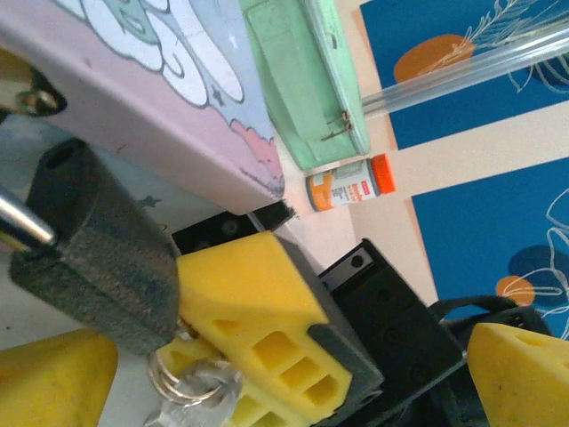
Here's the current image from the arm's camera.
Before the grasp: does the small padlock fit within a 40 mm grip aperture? Yes.
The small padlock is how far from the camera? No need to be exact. ~51 mm.
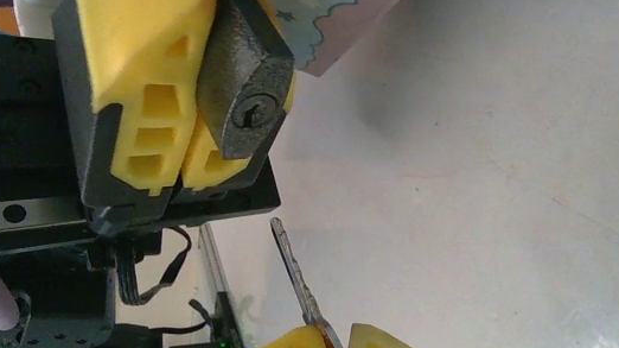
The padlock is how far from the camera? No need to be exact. ~101 mm.
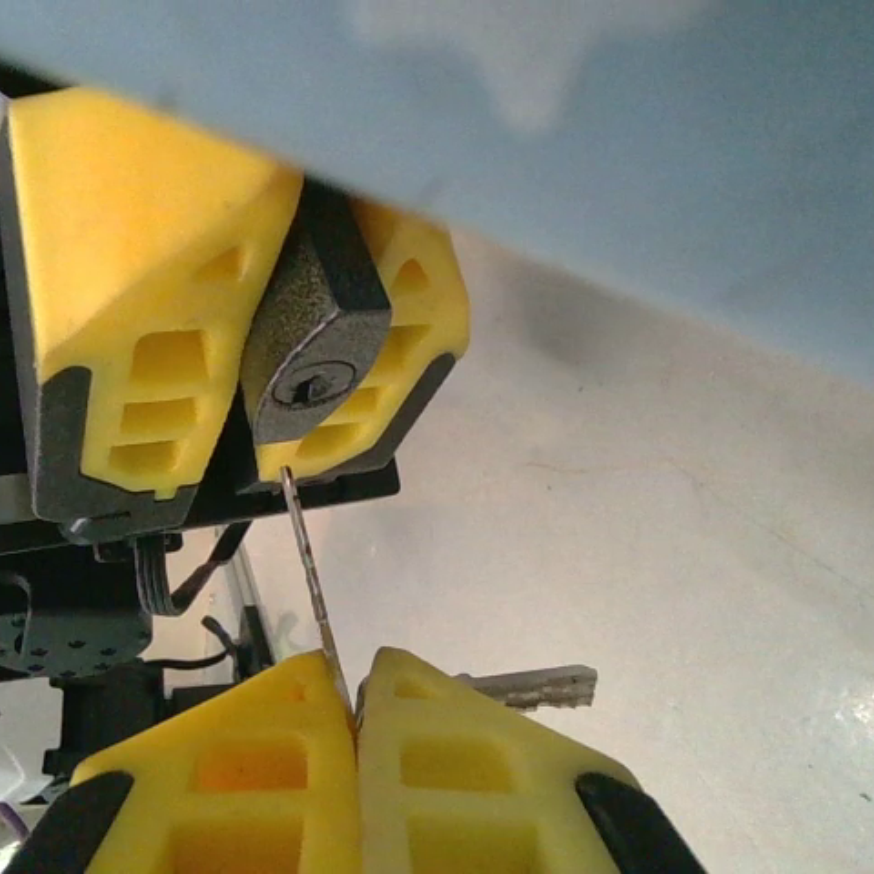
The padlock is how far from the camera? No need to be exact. ~82 mm.
